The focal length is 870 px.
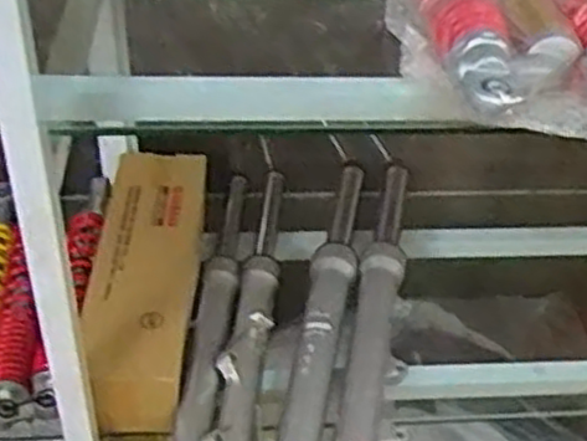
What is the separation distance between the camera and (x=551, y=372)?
0.928 meters

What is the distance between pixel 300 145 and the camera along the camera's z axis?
109.4 cm

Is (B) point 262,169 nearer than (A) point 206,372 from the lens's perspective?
No

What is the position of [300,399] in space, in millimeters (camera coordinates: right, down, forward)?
(8, 176, 864)

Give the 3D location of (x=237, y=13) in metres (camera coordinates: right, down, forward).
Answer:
(-0.057, -0.211, 0.888)

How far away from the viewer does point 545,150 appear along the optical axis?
44.25 inches

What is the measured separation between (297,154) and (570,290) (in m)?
0.457

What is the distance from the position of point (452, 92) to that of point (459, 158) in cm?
48.0

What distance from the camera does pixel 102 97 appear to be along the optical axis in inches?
26.44

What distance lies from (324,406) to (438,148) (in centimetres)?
40.1

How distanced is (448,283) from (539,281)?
0.445ft

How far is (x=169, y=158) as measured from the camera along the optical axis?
1.050 metres

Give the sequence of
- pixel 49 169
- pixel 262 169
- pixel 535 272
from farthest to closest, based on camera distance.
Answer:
1. pixel 535 272
2. pixel 262 169
3. pixel 49 169

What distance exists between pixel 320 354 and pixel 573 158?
0.475 metres

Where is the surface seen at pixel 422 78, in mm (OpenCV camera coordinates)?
(101, -111, 677)

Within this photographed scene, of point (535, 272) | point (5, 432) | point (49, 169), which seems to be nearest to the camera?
point (49, 169)

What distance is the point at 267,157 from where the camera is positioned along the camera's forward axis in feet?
3.558

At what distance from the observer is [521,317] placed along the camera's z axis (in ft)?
4.158

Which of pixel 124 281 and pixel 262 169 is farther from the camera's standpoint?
pixel 262 169

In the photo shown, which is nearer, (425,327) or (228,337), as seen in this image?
(228,337)

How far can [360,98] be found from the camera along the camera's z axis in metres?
0.684

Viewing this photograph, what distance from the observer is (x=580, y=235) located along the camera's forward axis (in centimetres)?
109.9

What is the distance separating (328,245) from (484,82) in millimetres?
404
